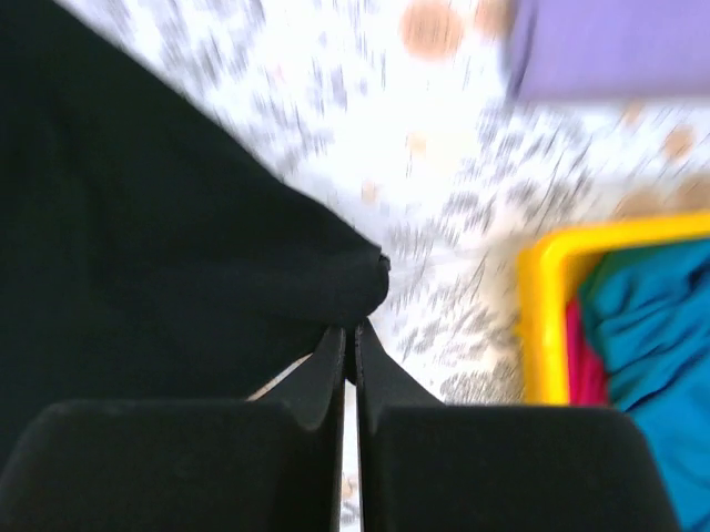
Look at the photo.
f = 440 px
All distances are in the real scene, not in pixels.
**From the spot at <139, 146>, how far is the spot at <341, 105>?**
Approx. 12.0 centimetres.

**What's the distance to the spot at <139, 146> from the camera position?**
Approx. 24.9 centimetres.

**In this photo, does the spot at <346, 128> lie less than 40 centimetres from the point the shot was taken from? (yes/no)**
Yes.

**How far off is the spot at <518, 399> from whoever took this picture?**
Approx. 29.7 centimetres.

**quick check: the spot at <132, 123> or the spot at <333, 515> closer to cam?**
The spot at <333, 515>.

